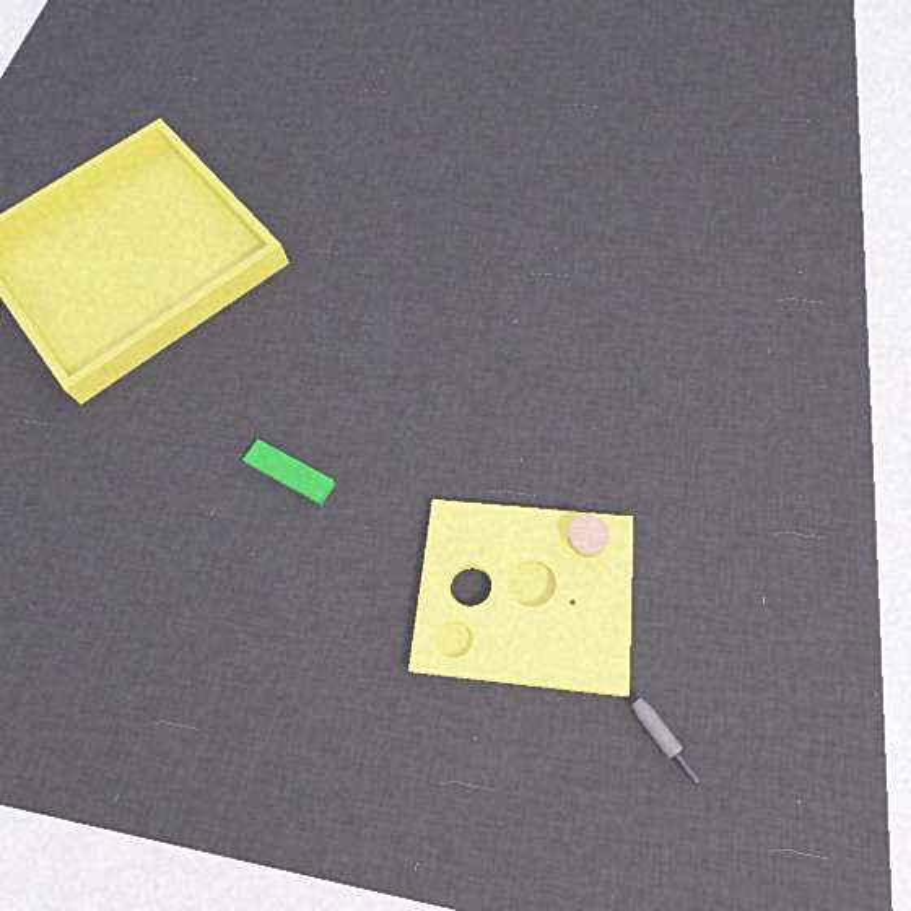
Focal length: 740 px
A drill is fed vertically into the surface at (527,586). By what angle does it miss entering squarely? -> 0°
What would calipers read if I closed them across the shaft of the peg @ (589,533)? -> 2.4 centimetres
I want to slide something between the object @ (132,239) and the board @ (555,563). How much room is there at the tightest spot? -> 23.0 centimetres
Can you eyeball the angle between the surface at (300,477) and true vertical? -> 89°
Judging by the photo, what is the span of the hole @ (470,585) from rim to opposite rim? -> 2.6 centimetres
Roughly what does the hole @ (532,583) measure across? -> 2.9 centimetres
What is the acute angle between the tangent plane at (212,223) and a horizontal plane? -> 0°
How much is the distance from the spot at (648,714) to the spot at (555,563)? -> 9.9 centimetres
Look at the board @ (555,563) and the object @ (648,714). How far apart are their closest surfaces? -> 0.5 centimetres
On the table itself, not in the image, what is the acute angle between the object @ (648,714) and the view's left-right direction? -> 56°
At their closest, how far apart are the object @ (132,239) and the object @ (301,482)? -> 11.6 centimetres
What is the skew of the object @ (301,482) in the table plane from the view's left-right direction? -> 30°
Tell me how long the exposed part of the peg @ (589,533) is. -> 1.1 centimetres
